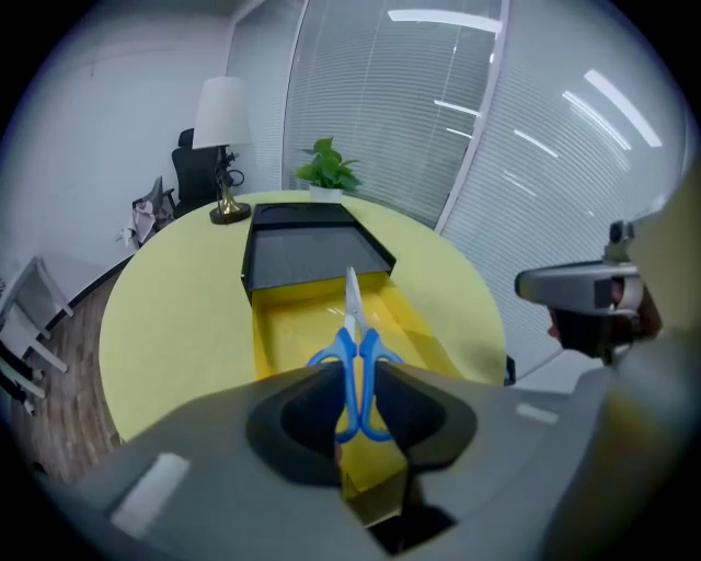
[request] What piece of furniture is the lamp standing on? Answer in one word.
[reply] Table
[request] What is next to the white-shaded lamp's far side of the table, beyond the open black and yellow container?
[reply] A potted green plant stands just beyond the open container.
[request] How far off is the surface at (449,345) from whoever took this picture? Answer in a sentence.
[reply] From the look of it, the surface at (449,345) is 234 millimeters from the camera.
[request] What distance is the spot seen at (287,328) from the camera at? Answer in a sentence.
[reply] The range from the camera to the spot seen at (287,328) is 205 millimeters.
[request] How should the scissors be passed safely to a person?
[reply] Handles first, with blades closed.
